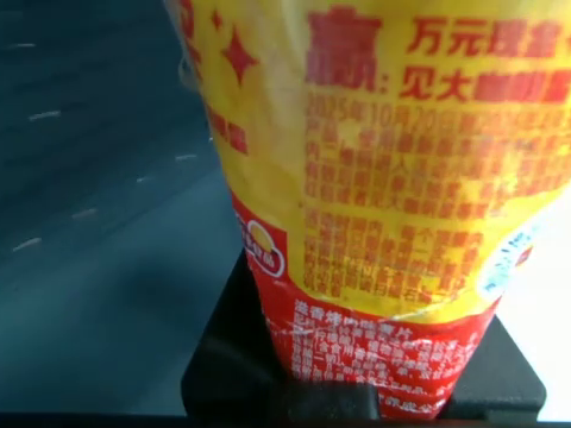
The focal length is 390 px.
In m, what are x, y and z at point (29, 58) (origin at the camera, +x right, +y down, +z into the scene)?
(-0.157, -0.096, 0.253)

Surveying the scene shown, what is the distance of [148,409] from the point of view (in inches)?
11.02

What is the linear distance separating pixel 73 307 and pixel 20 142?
138 mm

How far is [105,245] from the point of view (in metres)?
0.38

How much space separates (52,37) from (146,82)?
0.08m

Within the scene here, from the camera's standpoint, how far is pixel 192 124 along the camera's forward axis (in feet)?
1.34

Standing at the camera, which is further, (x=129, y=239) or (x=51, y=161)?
(x=129, y=239)

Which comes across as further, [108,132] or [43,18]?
[108,132]

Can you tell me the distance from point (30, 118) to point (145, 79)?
0.10 meters

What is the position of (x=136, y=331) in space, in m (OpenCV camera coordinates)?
(-0.119, 0.095, 0.325)

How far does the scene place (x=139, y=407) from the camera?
28.4 centimetres

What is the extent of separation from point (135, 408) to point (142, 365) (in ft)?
0.10

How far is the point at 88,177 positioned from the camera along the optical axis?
33.3cm

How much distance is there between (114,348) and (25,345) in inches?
2.50

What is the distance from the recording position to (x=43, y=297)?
0.34m

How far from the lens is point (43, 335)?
313 millimetres

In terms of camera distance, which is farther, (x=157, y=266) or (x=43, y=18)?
(x=157, y=266)

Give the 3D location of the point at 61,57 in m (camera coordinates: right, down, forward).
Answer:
(-0.146, -0.103, 0.269)

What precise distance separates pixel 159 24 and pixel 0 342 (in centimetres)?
27.2

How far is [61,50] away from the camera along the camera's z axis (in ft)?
0.88

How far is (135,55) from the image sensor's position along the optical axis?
1.031 feet
